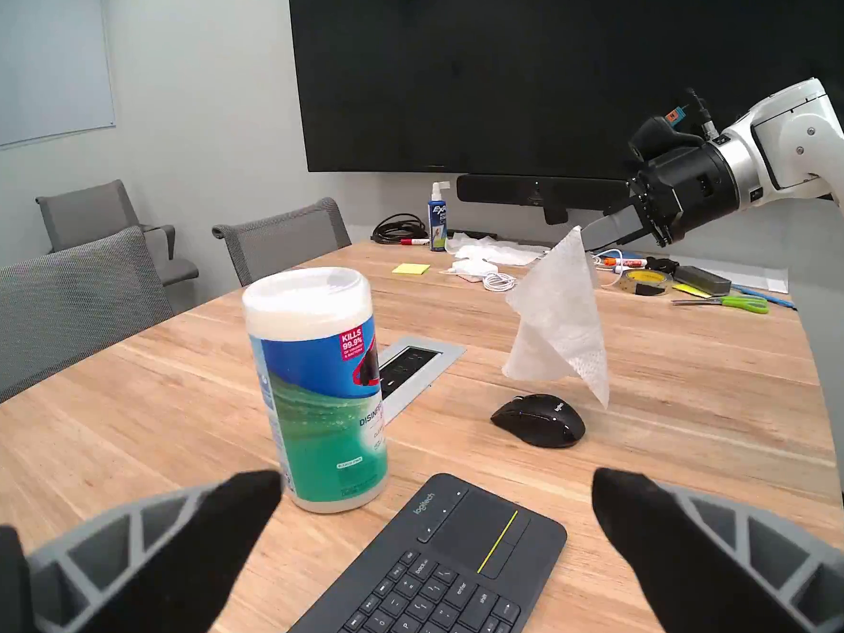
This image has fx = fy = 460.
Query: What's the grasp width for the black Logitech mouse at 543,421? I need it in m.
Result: 0.062 m
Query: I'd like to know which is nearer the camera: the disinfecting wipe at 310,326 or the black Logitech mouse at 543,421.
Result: the disinfecting wipe
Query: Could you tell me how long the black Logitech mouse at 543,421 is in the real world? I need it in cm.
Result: 8.9 cm
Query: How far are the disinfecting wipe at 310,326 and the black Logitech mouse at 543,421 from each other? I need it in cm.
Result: 28.4 cm
